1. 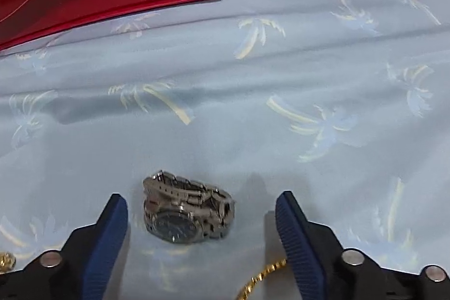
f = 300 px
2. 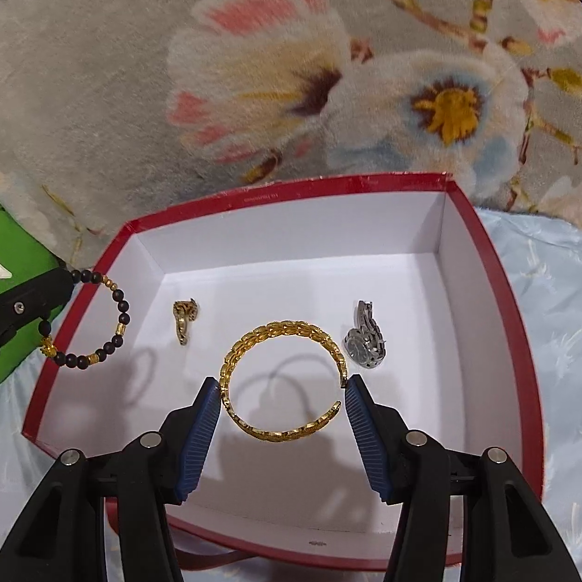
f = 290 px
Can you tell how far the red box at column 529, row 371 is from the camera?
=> About 9.3 cm.
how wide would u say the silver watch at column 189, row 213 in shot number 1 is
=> About 4.1 cm.
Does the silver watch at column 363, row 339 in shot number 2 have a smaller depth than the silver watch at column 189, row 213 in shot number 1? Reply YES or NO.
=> NO.
